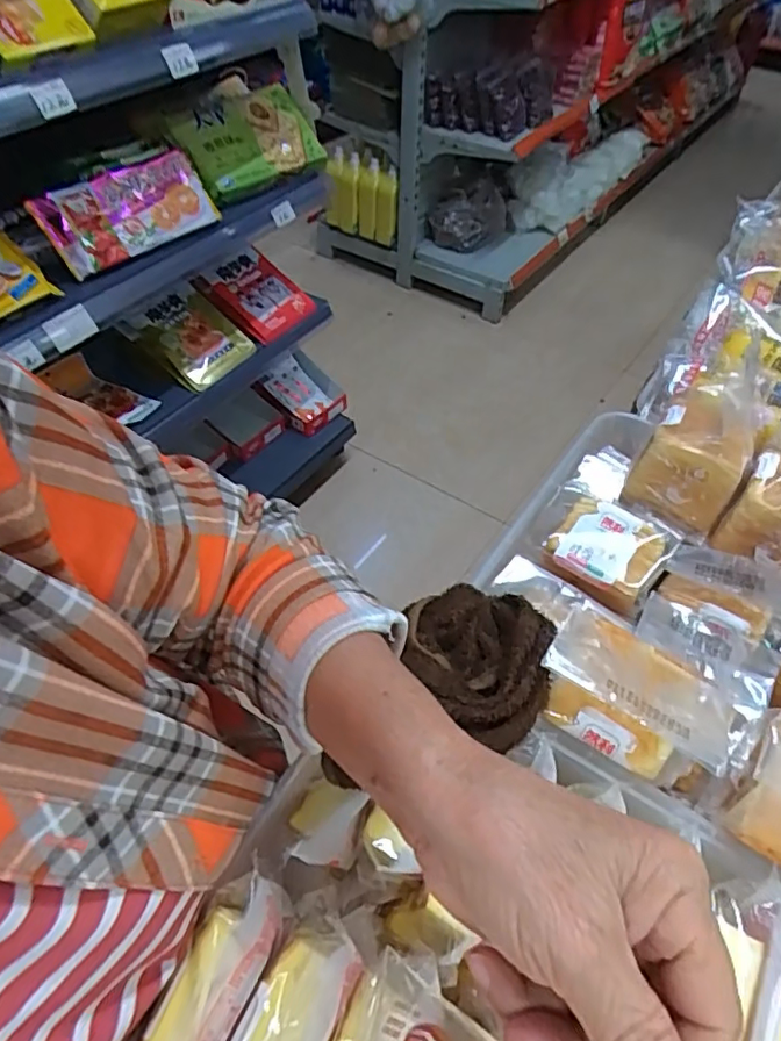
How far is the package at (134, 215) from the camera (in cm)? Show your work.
Edge pixels: (51, 244), (200, 179)
Actual span ≈ 18.3 cm
Apparent span = √((200 - 51)² + (244 - 179)²) = 163 px
Focal length ≈ 650 px
Depth = focal length × actual span / apparent span = 650 × 18.3 / 163 = 73.0 cm
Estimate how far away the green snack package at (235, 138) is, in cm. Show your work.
Edge pixels: (192, 163), (306, 117)
Actual span ≈ 15.2 cm
Apparent span = √((306 - 192)² + (163 - 117)²) = 123 px
Depth = focal length × actual span / apparent span = 650 × 15.2 / 123 = 80.3 cm
